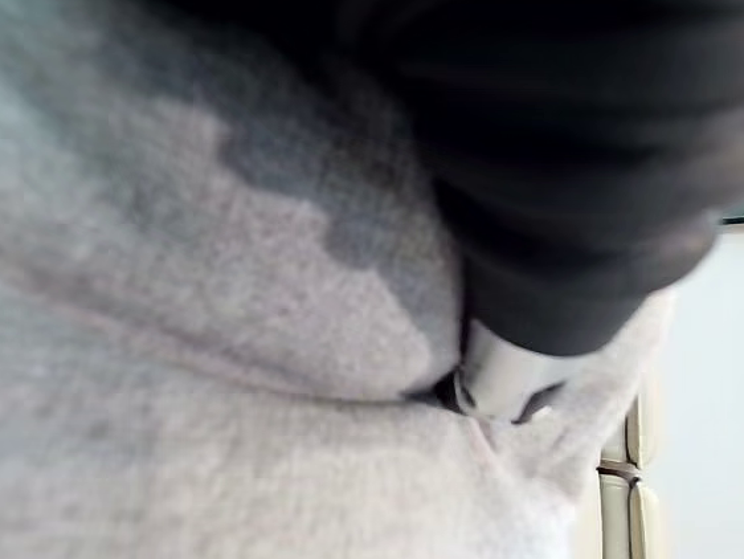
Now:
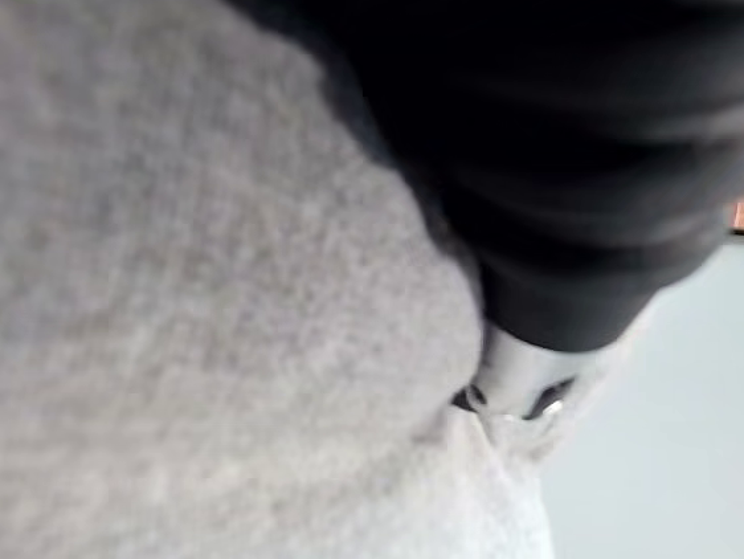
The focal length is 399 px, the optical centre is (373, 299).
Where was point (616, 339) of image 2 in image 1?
on the gripper
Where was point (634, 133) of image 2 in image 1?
on the gripper
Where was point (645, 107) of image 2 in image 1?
on the gripper
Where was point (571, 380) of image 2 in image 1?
on the gripper
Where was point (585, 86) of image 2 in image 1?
on the gripper
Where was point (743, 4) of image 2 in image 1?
on the gripper
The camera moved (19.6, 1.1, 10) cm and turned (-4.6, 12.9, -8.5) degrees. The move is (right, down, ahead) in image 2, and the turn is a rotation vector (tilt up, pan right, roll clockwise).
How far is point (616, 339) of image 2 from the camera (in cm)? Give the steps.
Match in image 1: it moves with the camera, so can't triangulate
Estimated depth ≈ 7.0 cm
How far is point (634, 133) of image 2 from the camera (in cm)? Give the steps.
Match in image 1: it moves with the camera, so can't triangulate
Estimated depth ≈ 4.5 cm
